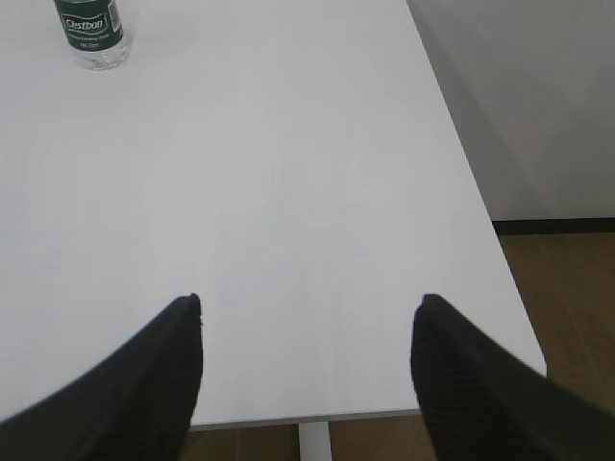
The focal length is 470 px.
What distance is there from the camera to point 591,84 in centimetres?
86.2

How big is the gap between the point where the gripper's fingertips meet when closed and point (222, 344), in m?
0.241

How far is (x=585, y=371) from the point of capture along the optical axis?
110.9 centimetres

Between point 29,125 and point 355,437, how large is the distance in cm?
82.9

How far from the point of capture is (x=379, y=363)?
0.343 m

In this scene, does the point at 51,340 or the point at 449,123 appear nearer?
the point at 51,340

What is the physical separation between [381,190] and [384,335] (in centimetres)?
14.2

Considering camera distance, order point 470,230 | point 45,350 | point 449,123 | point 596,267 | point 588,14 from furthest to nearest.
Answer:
point 596,267 > point 588,14 > point 449,123 > point 470,230 > point 45,350

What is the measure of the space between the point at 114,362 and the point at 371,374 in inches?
11.00

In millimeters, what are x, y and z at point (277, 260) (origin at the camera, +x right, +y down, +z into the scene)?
(-27, 40, 387)

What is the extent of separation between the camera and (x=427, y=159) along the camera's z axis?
1.537 ft

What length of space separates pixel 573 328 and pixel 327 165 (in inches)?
39.86

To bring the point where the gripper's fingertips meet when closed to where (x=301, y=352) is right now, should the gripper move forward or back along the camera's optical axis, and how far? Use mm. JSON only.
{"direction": "forward", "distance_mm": 222}

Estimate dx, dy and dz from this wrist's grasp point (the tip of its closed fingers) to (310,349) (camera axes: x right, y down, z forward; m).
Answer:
(0.002, 0.074, 0.224)

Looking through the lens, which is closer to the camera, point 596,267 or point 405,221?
point 405,221

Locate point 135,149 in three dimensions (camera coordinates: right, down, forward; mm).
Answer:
(-164, -60, 447)

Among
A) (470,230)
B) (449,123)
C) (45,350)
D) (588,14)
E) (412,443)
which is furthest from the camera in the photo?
(412,443)

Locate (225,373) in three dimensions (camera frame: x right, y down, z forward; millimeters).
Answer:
(-59, 112, 331)

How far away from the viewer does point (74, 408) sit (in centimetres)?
7.1

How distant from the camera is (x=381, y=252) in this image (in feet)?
1.311

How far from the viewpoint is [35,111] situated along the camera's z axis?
0.465m

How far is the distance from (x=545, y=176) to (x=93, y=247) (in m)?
1.000

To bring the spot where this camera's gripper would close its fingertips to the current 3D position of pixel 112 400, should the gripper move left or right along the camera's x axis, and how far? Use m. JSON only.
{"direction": "left", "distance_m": 0.029}

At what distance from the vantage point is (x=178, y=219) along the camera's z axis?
40.3 centimetres

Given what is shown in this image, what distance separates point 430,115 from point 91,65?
0.367m

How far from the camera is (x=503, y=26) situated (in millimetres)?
762

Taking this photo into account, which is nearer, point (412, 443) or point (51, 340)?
point (51, 340)
